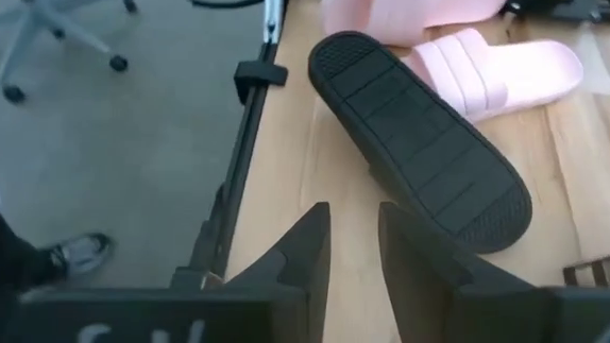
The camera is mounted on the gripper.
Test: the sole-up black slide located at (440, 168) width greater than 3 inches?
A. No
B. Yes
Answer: B
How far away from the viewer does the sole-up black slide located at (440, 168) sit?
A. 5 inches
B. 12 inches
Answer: B
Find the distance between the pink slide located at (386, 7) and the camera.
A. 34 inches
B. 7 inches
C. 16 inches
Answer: C
